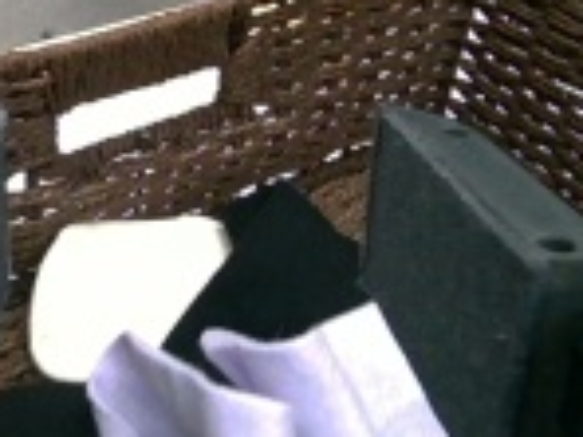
Tell me the distance from the camera to point 29,21. Measure in centimeters. -> 167.3
Please compare point 33,297 and point 340,151 and say which is nearer to the camera. -> point 33,297
What's the range from the camera to point 187,395? Measure in centimeters. -> 24.2
